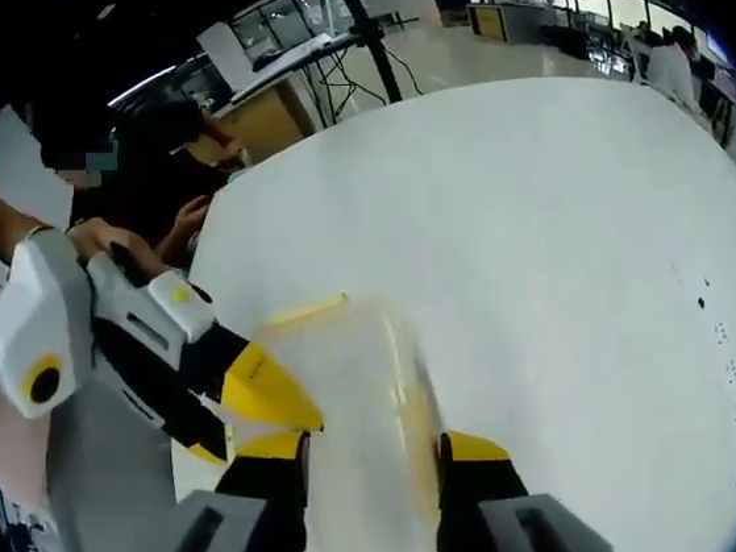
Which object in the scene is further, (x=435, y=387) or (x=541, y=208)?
(x=541, y=208)

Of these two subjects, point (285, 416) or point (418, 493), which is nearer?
point (285, 416)

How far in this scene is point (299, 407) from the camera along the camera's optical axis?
103mm

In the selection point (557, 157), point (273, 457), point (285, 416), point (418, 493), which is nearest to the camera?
point (273, 457)

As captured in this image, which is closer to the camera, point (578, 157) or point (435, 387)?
point (435, 387)

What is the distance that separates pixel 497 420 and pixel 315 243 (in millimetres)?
225

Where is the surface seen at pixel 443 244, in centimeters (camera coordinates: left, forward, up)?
(-6.1, 22.2, 2.6)

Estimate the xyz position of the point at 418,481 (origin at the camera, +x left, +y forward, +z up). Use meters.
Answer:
(-0.031, 0.138, -0.128)

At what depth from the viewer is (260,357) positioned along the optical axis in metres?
0.098

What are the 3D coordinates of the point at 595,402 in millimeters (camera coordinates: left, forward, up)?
(-147, 119, -77)

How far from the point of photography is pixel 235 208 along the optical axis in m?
0.404

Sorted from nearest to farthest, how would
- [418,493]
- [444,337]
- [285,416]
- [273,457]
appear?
[273,457], [285,416], [418,493], [444,337]

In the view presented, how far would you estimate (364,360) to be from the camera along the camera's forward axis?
0.640 ft

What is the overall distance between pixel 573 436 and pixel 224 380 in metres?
0.194

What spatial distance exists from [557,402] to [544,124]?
33.7 centimetres

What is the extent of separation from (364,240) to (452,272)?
0.088 metres

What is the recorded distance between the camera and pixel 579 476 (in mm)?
99

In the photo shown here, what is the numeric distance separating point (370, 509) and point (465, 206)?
0.826 feet

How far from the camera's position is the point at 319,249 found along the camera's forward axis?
269mm

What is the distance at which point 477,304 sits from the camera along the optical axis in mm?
186

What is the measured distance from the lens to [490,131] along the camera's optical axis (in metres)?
0.290

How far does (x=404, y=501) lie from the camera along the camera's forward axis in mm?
133

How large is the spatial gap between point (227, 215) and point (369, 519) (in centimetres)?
44.1
